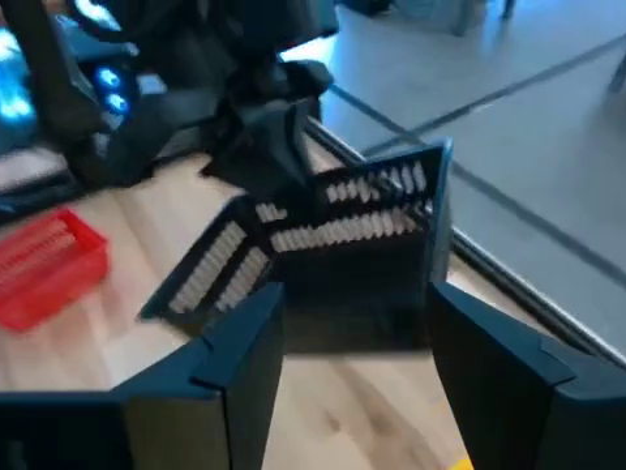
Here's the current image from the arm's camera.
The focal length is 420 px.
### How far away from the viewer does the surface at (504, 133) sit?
248.7 centimeters

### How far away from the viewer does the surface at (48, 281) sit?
54.2 centimeters

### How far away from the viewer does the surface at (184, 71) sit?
23.1 centimeters

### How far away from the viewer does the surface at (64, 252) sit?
62.1 centimeters

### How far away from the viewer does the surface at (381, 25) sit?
368.5 centimeters

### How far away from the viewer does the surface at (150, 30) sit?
23.0 centimeters

